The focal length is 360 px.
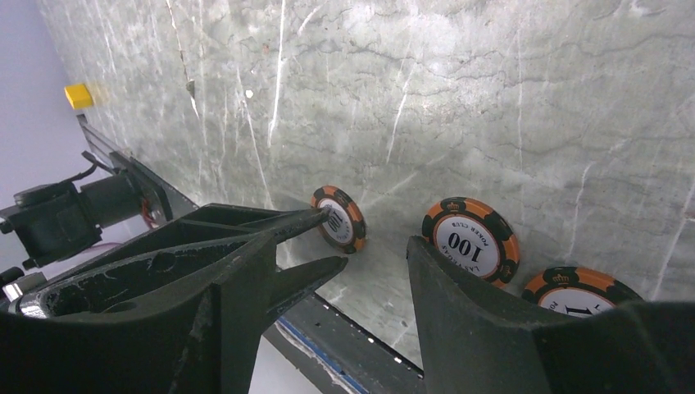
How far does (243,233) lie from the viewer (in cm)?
18.2

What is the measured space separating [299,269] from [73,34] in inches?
19.49

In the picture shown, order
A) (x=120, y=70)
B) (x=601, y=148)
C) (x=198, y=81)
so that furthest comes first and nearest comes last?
(x=120, y=70)
(x=198, y=81)
(x=601, y=148)

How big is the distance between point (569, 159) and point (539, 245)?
1.26 inches

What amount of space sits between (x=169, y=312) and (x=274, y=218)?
127 millimetres

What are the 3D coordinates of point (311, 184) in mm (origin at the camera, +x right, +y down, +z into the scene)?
(-24, -6, 201)

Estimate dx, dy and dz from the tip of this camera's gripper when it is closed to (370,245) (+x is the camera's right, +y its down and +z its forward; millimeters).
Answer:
(15, 8, 36)

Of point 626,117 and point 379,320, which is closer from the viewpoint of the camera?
point 626,117

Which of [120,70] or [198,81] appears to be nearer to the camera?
[198,81]

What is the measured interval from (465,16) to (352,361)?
22.6 cm

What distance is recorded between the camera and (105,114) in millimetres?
509

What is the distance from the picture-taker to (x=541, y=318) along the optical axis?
0.06 meters

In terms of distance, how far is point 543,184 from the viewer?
4.34 inches

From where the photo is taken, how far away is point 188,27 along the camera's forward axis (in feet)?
0.76

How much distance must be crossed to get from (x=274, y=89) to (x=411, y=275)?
0.398ft

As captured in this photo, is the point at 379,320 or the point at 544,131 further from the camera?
the point at 379,320

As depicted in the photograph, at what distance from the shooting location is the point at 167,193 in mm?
426

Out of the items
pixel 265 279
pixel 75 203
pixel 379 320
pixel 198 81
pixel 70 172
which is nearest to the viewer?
pixel 265 279

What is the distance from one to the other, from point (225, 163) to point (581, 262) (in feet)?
0.79

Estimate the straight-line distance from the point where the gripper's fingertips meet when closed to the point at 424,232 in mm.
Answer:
36

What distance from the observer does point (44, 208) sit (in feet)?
1.32

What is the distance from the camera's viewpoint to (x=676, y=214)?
0.09 m

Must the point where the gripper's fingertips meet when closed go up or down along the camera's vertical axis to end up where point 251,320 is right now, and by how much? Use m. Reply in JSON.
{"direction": "down", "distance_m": 0.022}

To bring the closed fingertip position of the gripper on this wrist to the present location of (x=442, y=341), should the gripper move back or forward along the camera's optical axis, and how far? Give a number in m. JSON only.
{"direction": "back", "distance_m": 0.060}

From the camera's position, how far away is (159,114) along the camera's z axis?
13.42 inches

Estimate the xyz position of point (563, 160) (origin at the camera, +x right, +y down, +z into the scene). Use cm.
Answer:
(6.1, -1.0, 10.3)

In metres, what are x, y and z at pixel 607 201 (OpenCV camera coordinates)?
(0.072, 0.002, 0.099)
